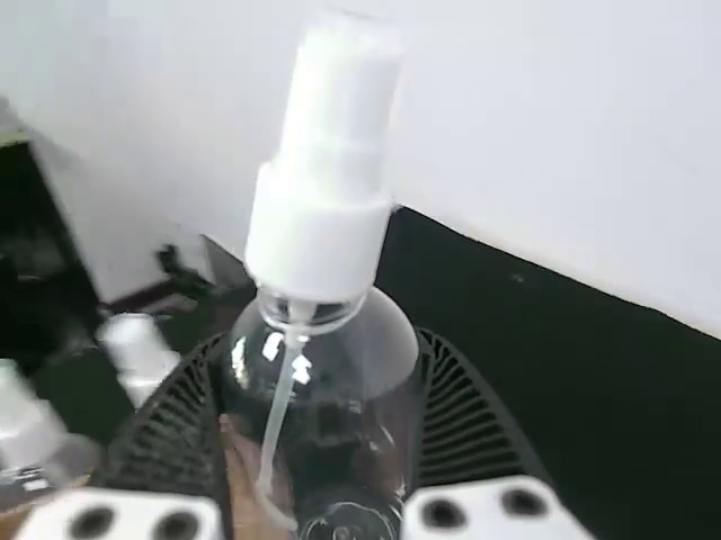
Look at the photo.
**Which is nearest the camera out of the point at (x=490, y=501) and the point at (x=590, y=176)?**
The point at (x=490, y=501).

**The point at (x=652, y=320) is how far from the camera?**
41.8 centimetres.

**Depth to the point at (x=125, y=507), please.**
7.4 centimetres.

